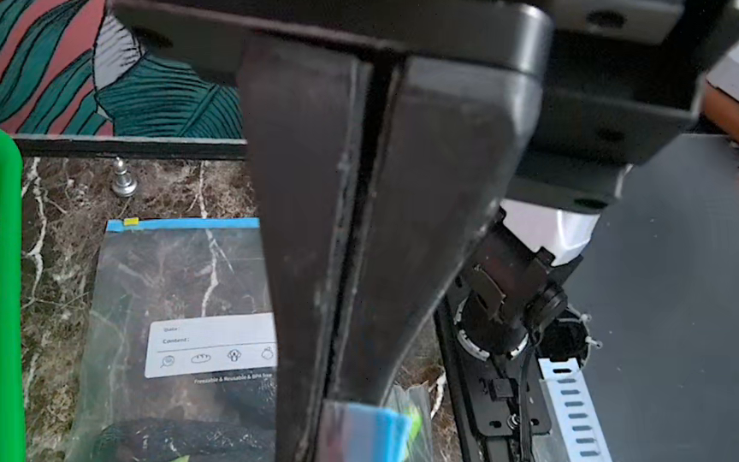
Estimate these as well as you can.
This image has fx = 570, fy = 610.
Not the pixel distance, the real one: how far is point 99,459 from point 138,429 in inches? Tell me briefly. Close to 1.3 inches.
Is it point 189,40 or point 115,363 that's farther from the camera? Tell me briefly. That would be point 115,363.
Point 138,429 — depth in inches? Tell me briefly. I'd estimate 17.1 inches.
how much further is point 93,96 than point 138,313 from the cam
(in inches) Tell me briefly. About 6.3 inches.
What's the z-distance of point 81,163 from the camera in inches? Tell me briefly. I'd say 25.0 inches.
How far back from the lens is point 99,459 in inches? Tell me briefly. That's 16.6 inches.
